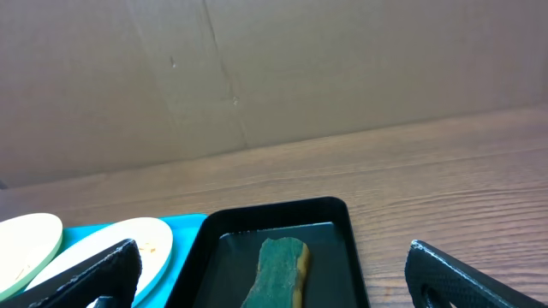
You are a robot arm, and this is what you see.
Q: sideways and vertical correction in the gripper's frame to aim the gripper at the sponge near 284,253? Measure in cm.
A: Right by 1.3 centimeters, down by 15.1 centimeters
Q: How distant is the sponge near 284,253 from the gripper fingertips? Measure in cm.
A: 21.7 centimeters
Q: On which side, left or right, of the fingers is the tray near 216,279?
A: Left
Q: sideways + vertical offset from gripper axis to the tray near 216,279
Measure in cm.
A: Left by 6.6 centimeters, down by 19.7 centimeters
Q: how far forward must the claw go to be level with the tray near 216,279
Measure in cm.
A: 16.0 centimeters
